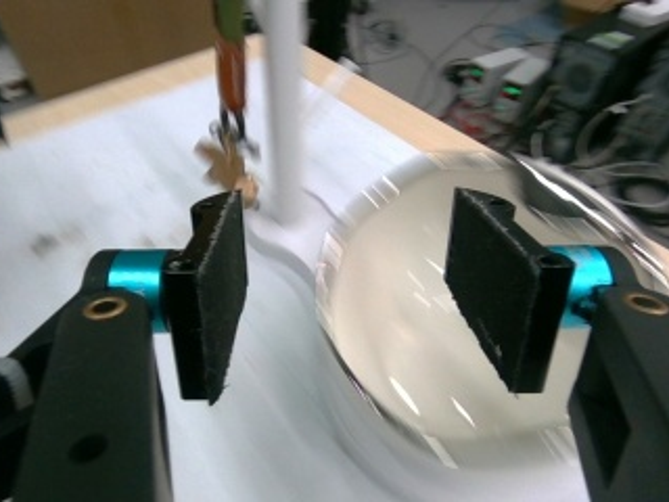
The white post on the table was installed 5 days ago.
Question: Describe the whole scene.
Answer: Two black gripper fingers with shiny blue parts reach over a table with a white surface and a wooden edge. A white post stands on the table with small trinkets hanging beside it, and a large cream bowl sits to the right. Electronic equipment and tangled cables are in the background, and the picture is somewhat blurred.

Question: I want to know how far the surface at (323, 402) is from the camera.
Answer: 23.8 centimetres

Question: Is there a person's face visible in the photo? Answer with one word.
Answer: No

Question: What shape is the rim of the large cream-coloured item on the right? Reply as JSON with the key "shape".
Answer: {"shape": "round"}

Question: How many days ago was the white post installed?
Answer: The white post was installed 5 days ago.

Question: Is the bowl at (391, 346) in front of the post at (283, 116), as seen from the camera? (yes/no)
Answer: yes

